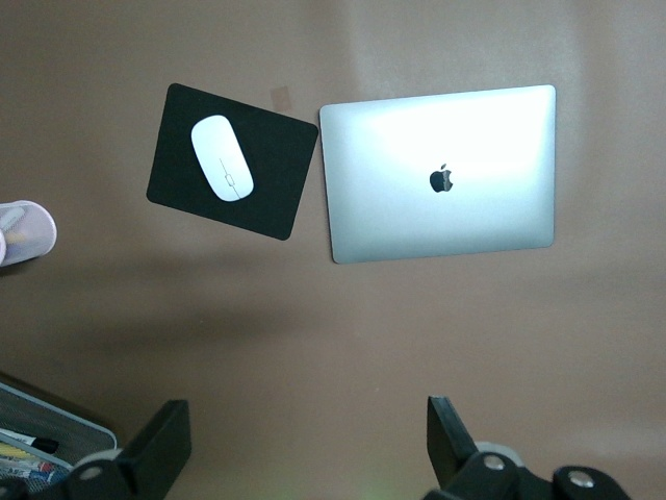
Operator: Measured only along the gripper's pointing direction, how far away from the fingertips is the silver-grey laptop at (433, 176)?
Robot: approximately 15.1 in
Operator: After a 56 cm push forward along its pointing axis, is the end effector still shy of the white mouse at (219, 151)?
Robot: no
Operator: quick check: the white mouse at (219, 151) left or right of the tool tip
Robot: left
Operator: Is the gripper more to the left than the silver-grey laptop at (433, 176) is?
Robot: yes
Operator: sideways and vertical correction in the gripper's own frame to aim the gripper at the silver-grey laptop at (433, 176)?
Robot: right by 5.5 in; up by 5.2 in
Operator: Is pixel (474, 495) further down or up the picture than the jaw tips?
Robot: down
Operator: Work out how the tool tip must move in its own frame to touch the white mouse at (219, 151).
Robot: left by 5.6 in; up by 6.4 in; forward by 14.6 in
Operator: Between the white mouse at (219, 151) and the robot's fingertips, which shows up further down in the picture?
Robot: the robot's fingertips
